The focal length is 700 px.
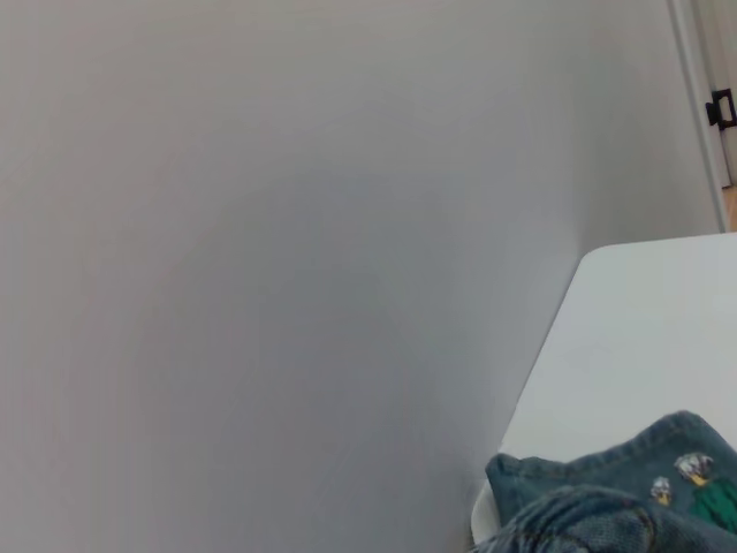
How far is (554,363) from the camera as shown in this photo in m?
0.661

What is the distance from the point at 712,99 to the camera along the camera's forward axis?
1871 millimetres

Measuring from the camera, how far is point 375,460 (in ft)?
1.492

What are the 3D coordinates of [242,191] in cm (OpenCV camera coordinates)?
(-6.5, -4.9, 38.5)

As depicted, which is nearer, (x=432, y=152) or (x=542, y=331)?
(x=432, y=152)

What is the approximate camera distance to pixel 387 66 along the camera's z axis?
504 mm

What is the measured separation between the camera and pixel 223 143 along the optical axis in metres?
0.377

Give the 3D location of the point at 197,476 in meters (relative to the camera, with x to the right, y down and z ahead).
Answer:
(-0.079, 0.095, 0.341)

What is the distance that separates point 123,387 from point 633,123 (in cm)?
85.3

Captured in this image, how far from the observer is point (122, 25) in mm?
330

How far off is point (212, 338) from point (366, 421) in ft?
0.454

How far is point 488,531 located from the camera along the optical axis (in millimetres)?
530

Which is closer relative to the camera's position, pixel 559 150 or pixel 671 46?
pixel 559 150

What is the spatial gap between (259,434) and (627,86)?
0.791m

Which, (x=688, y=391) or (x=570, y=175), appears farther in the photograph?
(x=570, y=175)

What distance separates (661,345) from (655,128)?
0.551m

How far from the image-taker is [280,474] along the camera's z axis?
1.262 feet

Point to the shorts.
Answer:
(599, 507)
